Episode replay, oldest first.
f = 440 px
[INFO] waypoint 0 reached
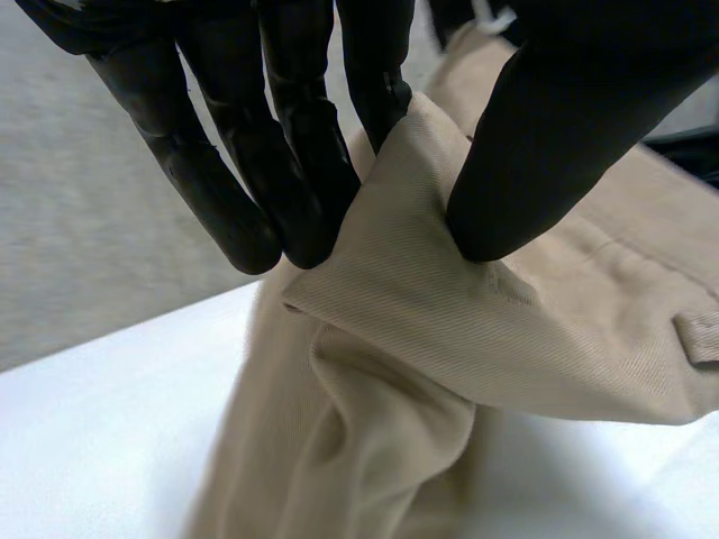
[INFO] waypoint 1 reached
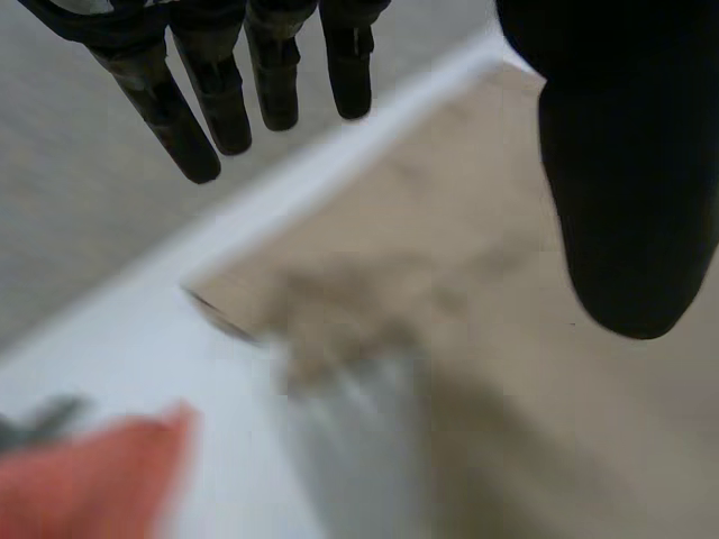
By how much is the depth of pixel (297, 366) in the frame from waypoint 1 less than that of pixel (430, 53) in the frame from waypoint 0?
42.2 cm.
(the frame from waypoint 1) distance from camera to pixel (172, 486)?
27.2 cm.
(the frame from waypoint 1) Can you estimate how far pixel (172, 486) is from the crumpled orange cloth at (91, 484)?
5.7 cm.
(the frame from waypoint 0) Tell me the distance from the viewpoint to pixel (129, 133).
53.2 cm.
